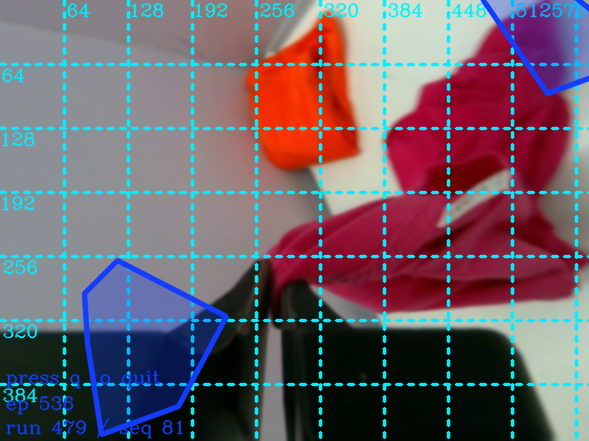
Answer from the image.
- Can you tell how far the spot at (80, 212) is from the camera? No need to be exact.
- About 39 cm from the camera.
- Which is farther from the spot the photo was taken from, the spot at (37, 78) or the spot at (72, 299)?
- The spot at (37, 78) lies farther out.
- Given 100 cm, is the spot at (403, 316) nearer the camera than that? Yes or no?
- yes
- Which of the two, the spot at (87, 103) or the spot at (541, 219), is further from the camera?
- Looks like the spot at (87, 103).
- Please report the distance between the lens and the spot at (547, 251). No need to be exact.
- I'd estimate 33 cm.
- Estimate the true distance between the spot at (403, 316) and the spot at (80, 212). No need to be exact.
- Close to 43 cm.
